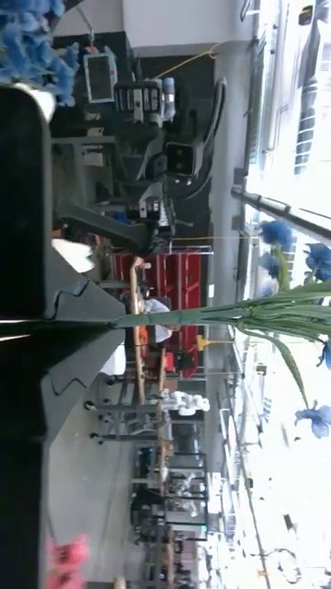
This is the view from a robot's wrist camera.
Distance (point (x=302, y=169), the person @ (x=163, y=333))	2.63m
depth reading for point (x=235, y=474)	5.40m
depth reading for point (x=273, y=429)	5.00m
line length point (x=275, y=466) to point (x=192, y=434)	1.49m
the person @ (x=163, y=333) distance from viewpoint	3.87m
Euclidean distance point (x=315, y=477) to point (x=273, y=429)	1.11m
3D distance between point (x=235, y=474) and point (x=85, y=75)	6.15m
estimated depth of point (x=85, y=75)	2.16m
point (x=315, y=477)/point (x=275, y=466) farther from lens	Point (x=275, y=466)
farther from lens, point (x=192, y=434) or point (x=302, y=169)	Point (x=192, y=434)
